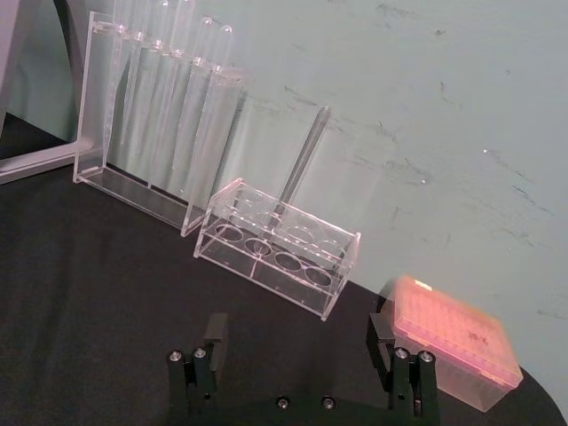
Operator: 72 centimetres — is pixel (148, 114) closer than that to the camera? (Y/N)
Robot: Y
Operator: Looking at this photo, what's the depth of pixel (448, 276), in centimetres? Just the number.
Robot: 39.9
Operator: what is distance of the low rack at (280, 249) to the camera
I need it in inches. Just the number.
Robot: 16.4
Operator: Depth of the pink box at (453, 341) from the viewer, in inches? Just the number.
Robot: 12.5
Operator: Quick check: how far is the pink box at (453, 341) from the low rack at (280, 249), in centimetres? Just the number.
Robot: 20.1
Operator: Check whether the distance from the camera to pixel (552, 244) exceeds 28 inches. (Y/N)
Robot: N
